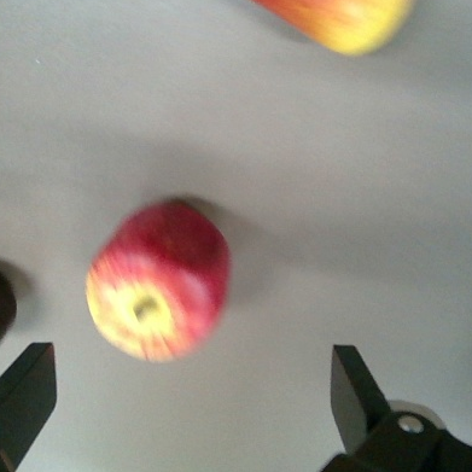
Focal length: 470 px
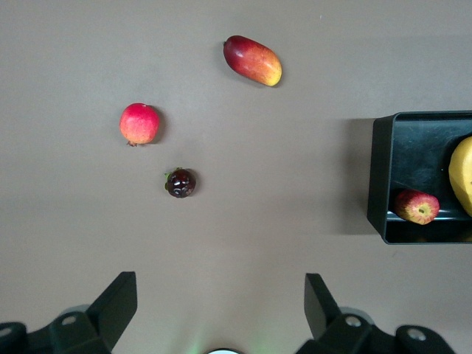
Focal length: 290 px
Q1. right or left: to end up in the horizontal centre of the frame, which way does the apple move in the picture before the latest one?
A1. Right.

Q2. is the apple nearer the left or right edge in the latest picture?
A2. Right.

